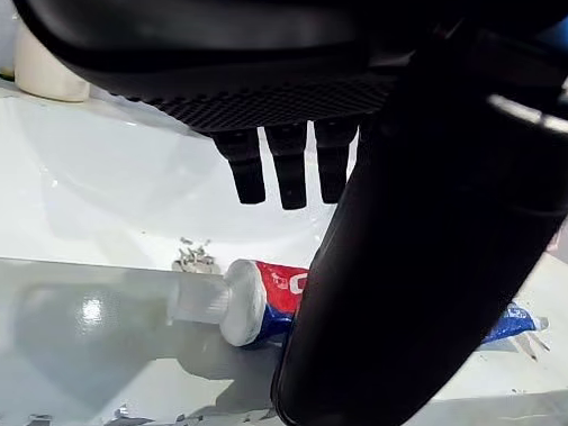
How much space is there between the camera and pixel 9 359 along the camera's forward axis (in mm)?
113

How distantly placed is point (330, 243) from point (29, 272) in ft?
0.465

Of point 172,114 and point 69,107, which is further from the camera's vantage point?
point 69,107

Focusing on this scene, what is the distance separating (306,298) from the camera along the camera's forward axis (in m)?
0.063

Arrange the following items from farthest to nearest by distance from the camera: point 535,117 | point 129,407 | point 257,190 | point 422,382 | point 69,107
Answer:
point 69,107 → point 257,190 → point 129,407 → point 422,382 → point 535,117

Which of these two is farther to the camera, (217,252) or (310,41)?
(217,252)

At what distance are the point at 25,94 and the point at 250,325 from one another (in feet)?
1.362

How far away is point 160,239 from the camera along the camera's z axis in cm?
44.4

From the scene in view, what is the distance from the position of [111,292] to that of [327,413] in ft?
0.377

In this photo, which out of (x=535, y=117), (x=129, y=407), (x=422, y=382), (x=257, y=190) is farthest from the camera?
(x=257, y=190)

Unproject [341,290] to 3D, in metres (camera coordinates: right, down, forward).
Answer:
(0.009, 0.013, 0.055)

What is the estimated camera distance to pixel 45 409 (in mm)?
103

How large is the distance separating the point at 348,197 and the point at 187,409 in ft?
0.322

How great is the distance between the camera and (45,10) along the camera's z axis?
0.167ft

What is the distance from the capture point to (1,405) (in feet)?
0.331

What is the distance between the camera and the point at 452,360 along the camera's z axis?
0.058 m

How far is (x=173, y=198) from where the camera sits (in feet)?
1.532

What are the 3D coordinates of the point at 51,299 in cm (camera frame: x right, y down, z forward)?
(-8.8, 3.3, 13.8)

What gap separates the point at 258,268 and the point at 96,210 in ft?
1.119

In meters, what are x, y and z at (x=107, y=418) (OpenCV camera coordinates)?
(-0.052, 0.061, 0.106)

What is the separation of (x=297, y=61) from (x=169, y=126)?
442 mm

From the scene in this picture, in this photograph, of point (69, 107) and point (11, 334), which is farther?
point (69, 107)

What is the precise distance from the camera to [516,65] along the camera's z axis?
43 mm
